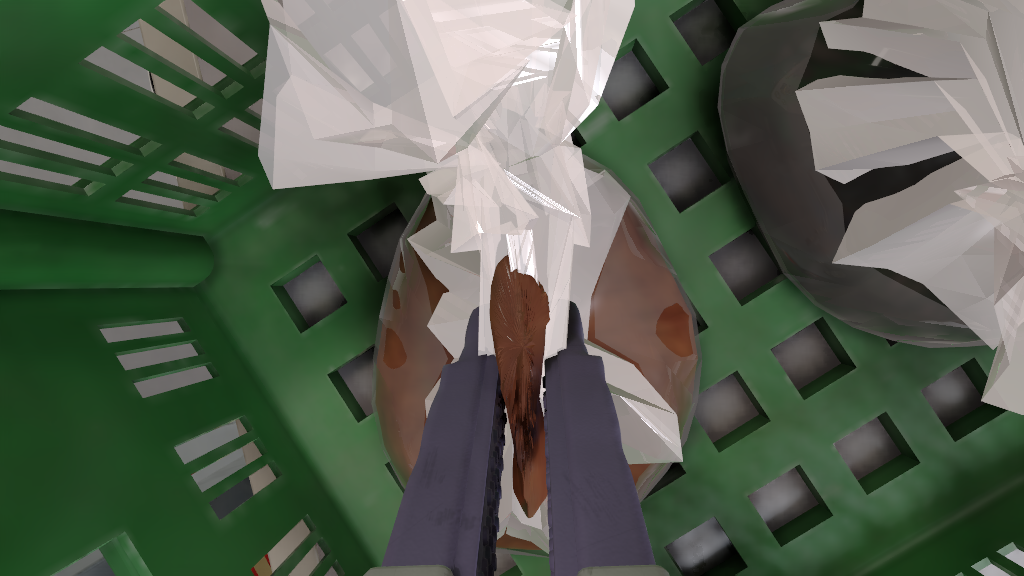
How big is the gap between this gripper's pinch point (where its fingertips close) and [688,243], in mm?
99

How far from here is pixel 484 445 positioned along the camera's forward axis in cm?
10.0

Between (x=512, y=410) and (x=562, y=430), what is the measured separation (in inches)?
0.62

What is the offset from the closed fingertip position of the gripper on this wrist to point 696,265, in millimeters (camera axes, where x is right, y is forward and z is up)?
(75, 61, 22)

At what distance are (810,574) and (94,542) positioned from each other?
10.19 inches

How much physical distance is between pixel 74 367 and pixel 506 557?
18.6 centimetres

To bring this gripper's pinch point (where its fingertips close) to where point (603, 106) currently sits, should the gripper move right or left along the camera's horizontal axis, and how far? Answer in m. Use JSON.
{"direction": "right", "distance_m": 0.035}

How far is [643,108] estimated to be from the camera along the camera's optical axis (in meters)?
0.229

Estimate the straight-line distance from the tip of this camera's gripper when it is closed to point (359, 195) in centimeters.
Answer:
11.4

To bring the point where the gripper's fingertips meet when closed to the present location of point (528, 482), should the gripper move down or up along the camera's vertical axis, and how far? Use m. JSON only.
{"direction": "down", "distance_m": 0.031}

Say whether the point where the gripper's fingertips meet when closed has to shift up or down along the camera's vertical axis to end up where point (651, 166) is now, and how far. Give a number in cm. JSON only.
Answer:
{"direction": "up", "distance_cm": 6.7}

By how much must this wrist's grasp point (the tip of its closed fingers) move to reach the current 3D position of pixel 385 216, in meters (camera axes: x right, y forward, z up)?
(-0.064, 0.081, 0.046)

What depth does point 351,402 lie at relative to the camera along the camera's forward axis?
24.4 centimetres

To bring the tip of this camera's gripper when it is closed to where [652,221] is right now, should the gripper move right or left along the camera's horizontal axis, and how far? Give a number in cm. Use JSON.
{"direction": "right", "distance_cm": 5.7}

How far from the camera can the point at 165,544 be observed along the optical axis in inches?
5.99

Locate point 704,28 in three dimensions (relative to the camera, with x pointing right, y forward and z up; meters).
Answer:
(0.087, 0.239, 0.117)

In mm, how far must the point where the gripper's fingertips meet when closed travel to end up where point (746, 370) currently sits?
116

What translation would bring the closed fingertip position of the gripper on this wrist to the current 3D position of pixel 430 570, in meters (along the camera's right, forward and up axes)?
(-0.015, -0.097, -0.026)

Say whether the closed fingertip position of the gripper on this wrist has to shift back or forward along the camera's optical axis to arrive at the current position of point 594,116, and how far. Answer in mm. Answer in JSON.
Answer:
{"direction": "forward", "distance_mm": 62}

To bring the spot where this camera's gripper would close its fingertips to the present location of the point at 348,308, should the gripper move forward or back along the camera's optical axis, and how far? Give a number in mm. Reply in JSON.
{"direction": "forward", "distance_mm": 70}
